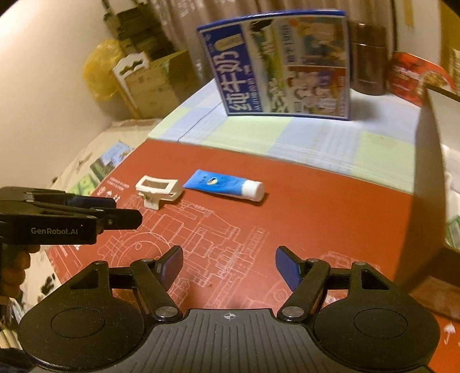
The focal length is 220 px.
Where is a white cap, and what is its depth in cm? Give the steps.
Pixel: (253, 190)
Edge pixels: (241, 187), (264, 193)
Apparent size = sqrt((264 - 241)^2 + (193 - 187)^2) = 24 px
Physical size: about 3.2 cm
Distance from the camera = focal length * physical size / apparent size = 220 * 3.2 / 24 = 29.3 cm
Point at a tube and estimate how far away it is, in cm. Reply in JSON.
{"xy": [229, 185], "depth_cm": 31.3}
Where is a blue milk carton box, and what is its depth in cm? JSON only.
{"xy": [280, 62], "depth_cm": 32.9}
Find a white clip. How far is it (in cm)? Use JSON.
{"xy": [154, 189], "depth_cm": 33.7}
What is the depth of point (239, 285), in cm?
23.2
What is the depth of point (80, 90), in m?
1.208
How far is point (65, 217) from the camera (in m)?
0.108
